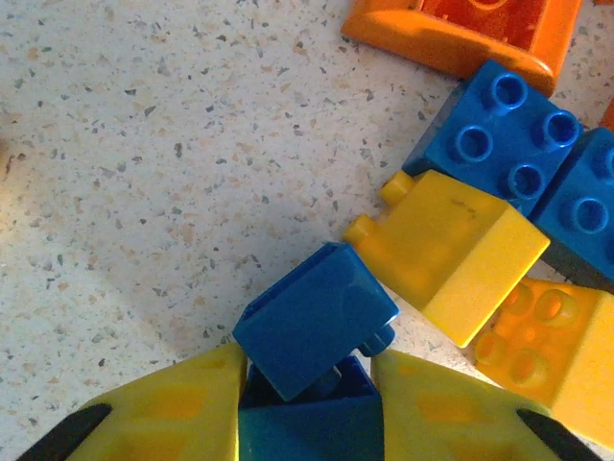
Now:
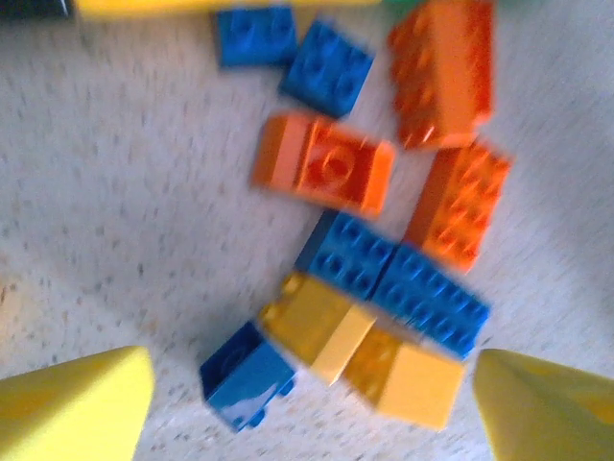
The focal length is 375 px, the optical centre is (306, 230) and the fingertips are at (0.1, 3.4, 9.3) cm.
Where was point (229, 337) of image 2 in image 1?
[295, 264]
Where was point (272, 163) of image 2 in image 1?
out of view
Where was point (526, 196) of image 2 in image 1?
out of view
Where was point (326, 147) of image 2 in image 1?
out of view
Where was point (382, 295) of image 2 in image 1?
[558, 213]
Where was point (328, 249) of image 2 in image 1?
[463, 120]
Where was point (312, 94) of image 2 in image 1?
out of view
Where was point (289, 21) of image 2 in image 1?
out of view
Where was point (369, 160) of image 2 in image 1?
out of view
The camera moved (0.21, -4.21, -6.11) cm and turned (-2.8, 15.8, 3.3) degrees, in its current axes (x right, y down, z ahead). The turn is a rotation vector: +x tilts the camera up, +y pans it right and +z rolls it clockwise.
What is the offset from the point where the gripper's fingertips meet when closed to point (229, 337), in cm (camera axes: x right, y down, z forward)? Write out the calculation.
In image 1: (295, 264)
Lens distortion: small
With the camera's turn undone = (295, 264) rotated by (2.8, -15.8, -3.3) degrees = (190, 250)
Disparity in y = 250 - 337 = -87 px
Pixels from centre = 250 - 230 = 20 px
Depth = (focal length * move down - pixels from centre * move ahead) / disparity = (375 * (-4.21) - 20 * (-6.11)) / (-87) = (-1578.75 - (-122.2)) / (-87) = -1456.55 / (-87) = 16.7 cm
Right of the camera = (x - centre x) * depth / focal length = (229 - 306) * 16.7 / 375 = -3.4 cm
Down from the camera = (y - centre y) * depth / focal length = (337 - 230) * 16.7 / 375 = 4.8 cm
From the fingertips = (right, down, depth) - fingertips = (-3.4, 4.8, 16.7) - (0.1, 3.4, 9.3) = (-3.5, 1.4, 7.4) cm
Between the fingers? no
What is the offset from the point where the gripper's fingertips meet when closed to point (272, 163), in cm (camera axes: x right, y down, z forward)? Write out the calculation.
In image 1: out of view, so can't triangulate
Depth by eye ≈ 15.5 cm
Right of the camera = (x - centre x) * depth / focal length = (272 - 306) * 15.5 / 375 = -1.4 cm
Down from the camera = (y - centre y) * depth / focal length = (163 - 230) * 15.5 / 375 = -2.8 cm
From the fingertips = (right, down, depth) - fingertips = (-1.4, -2.8, 15.5) - (0.1, 3.4, 9.3) = (-1.5, -6.2, 6.2) cm
Between the fingers? no
